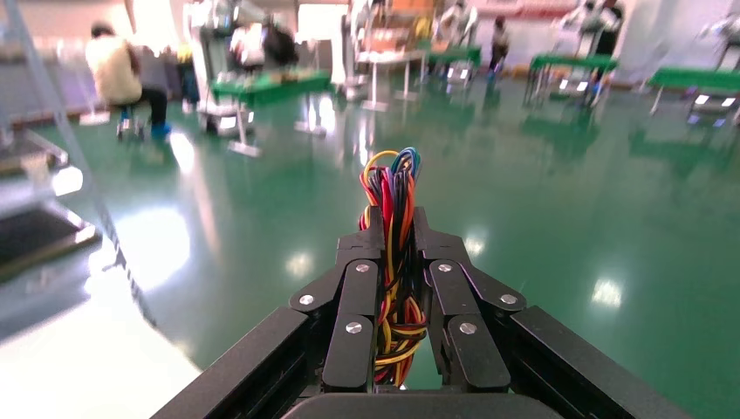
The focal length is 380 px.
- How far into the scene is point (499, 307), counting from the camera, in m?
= 0.096
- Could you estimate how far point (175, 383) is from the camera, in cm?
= 73.1
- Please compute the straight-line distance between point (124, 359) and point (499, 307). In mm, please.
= 924
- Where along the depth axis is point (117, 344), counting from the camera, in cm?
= 81.9
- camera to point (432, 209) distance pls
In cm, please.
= 251.4
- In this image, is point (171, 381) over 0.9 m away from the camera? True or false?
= False
